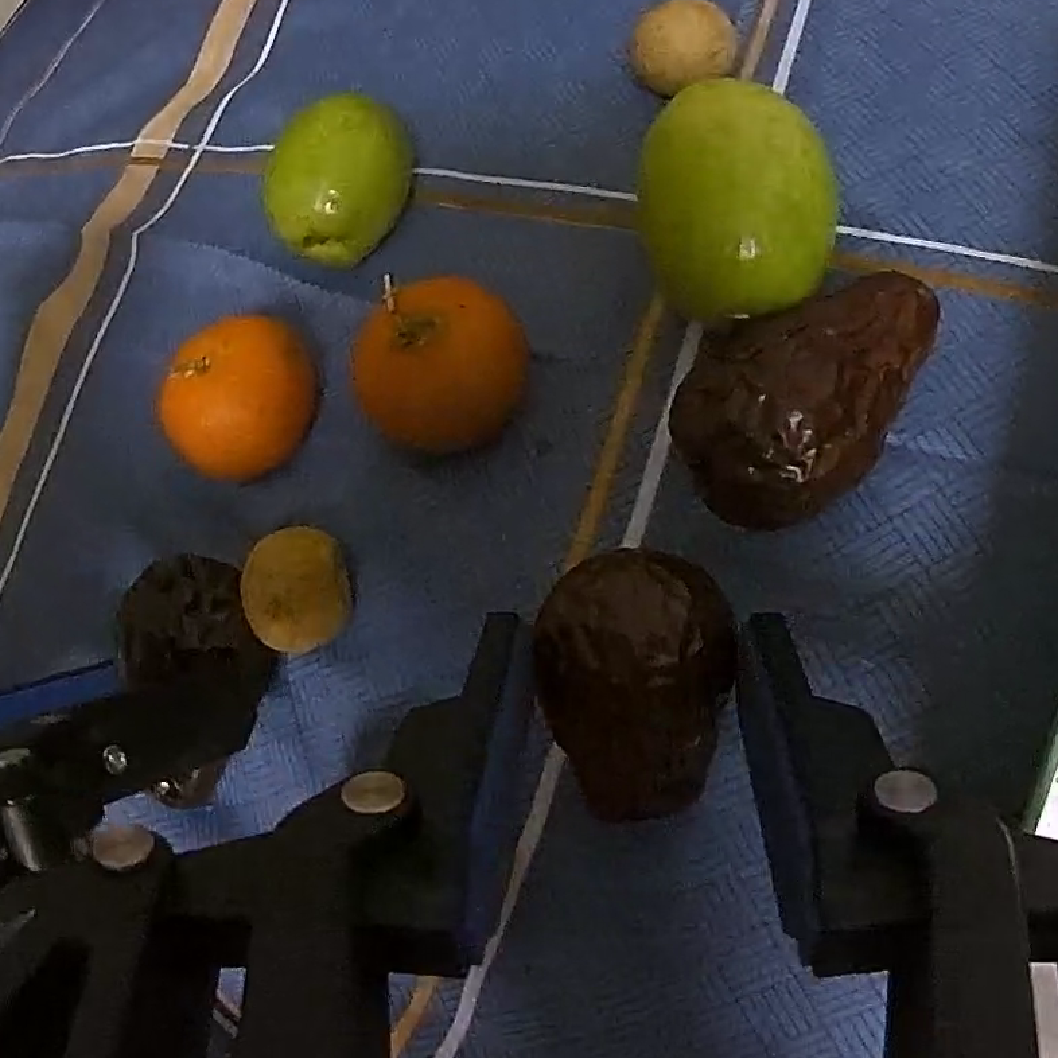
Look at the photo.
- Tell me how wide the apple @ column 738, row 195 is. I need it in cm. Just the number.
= 3.6
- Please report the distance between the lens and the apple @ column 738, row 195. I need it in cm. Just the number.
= 14.0
